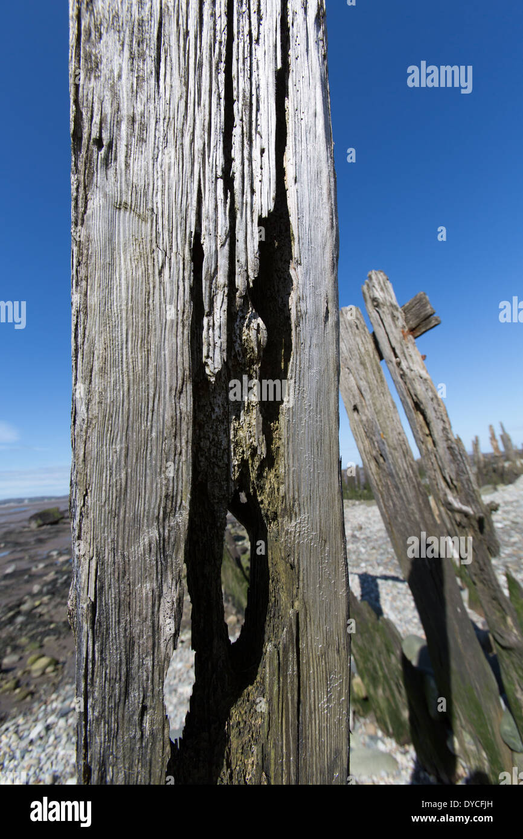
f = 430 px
Need depth of the wooden plank seen at column 421, row 572 from the camera. Report lengths in meters.

1.32

